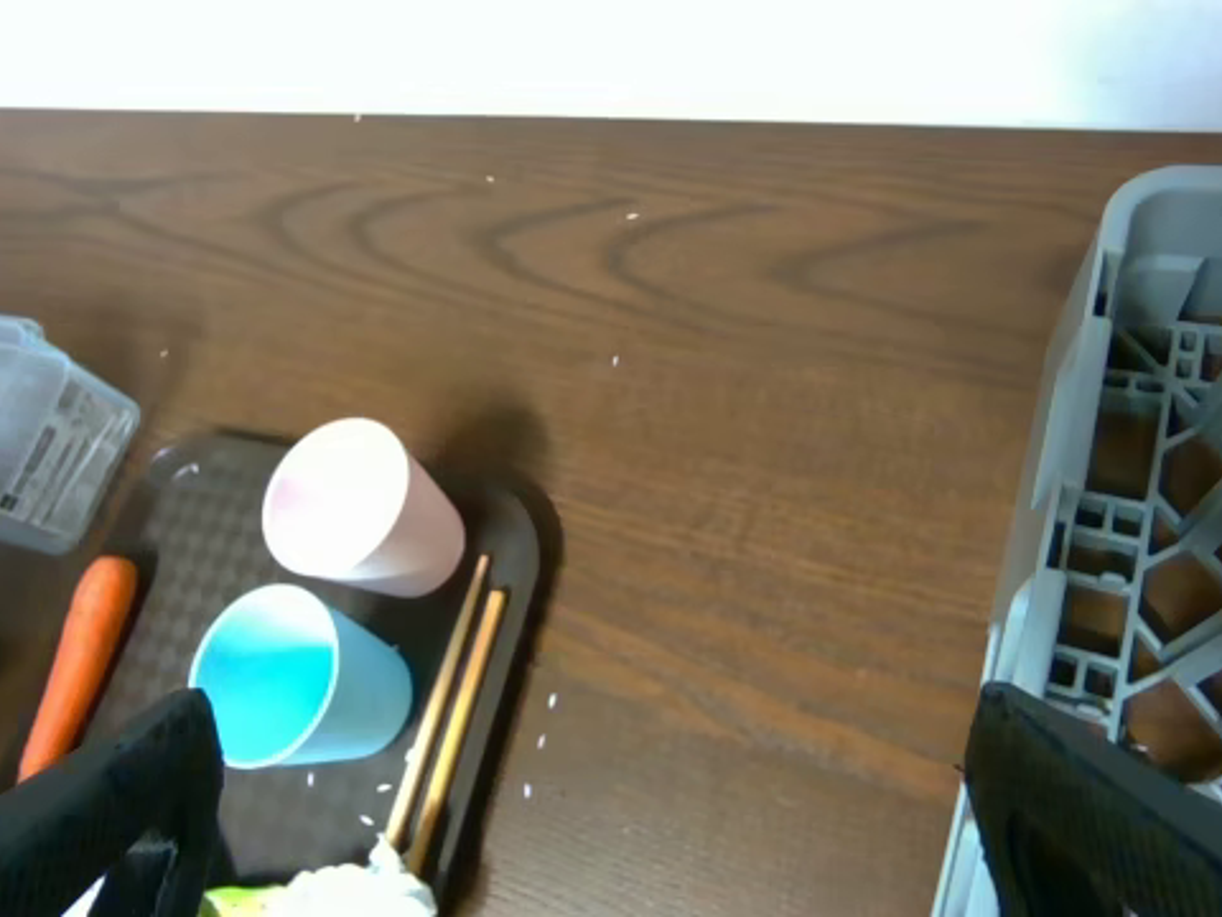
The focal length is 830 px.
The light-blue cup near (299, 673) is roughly 9 centimetres across.
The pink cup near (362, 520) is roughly 9 centimetres across.
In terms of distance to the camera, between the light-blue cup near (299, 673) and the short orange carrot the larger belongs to the short orange carrot.
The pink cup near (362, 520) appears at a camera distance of 38 centimetres.
